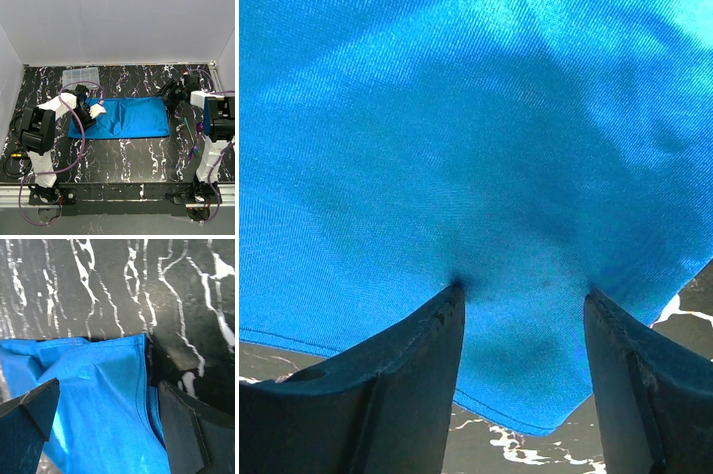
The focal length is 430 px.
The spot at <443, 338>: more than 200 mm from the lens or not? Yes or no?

No

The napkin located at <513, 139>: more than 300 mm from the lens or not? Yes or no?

No

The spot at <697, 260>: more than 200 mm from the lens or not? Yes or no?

No

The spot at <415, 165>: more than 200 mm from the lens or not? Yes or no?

No

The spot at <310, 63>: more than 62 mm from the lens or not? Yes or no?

Yes

